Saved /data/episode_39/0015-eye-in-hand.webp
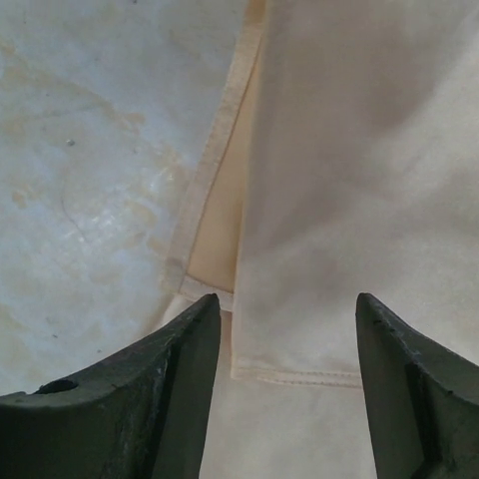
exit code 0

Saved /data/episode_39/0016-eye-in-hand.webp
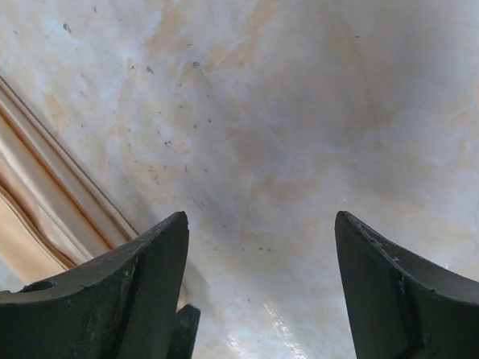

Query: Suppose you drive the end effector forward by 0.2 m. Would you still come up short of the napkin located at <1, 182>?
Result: no
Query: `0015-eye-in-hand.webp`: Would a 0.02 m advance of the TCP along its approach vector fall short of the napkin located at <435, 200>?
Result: yes
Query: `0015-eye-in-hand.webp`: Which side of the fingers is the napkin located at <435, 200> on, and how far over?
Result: Lining my fingers up with the napkin located at <435, 200> takes a sideways move of 0.060 m to the right.
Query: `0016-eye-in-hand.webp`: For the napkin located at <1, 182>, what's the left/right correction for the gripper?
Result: The side offset from the fingertips to the napkin located at <1, 182> works out to 0.221 m to the left.
